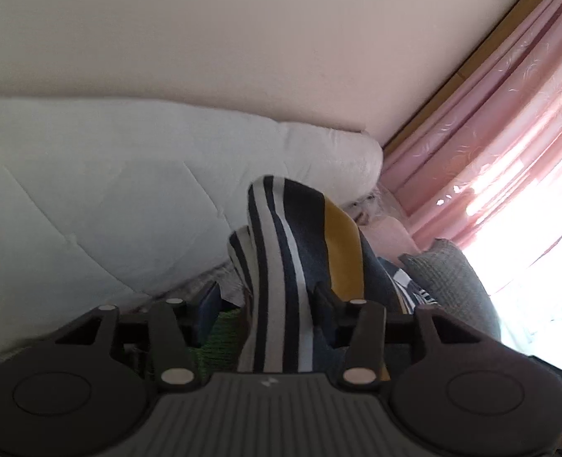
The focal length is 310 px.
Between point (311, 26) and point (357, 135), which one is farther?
point (357, 135)

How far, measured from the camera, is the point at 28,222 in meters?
0.21

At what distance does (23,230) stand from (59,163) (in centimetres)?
7.2

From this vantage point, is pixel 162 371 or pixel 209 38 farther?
pixel 209 38

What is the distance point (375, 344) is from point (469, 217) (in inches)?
66.19

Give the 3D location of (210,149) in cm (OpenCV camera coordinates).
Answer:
(-10.0, -11.2, 42.3)

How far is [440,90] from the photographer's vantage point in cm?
148.4

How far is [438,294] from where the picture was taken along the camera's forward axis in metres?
0.61

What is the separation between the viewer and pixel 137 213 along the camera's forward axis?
12.82 inches

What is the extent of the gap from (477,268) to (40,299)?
6.110 feet

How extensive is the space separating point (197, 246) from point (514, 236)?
1662 millimetres

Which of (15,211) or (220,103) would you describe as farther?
(220,103)

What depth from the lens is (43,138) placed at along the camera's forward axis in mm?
221

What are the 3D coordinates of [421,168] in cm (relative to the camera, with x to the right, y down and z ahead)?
(80.4, -33.4, 162.7)

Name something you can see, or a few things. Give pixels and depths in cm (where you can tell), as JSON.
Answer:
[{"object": "striped sweater", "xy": [278, 248]}, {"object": "white quilted headboard", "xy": [91, 198], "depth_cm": 26.9}]

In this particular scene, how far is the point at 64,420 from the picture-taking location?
0.132 feet

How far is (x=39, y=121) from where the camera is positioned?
22.3 cm

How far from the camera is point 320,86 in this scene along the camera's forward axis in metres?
0.73
